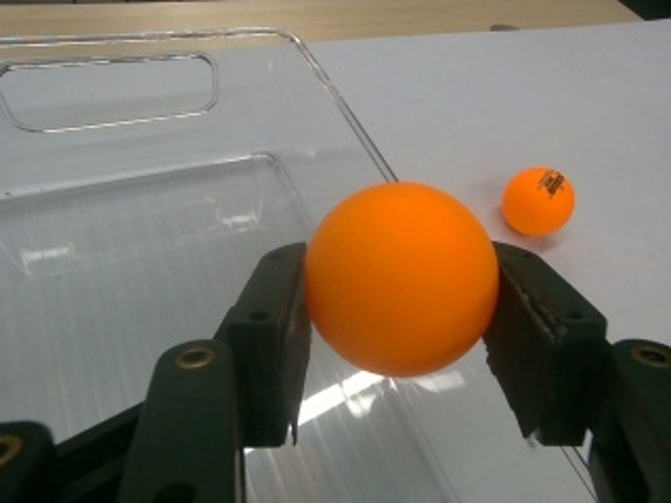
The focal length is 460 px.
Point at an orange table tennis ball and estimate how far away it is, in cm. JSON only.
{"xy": [399, 254], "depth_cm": 7.3}
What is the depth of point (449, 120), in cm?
32.8
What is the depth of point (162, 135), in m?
0.259
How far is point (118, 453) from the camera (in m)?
0.061
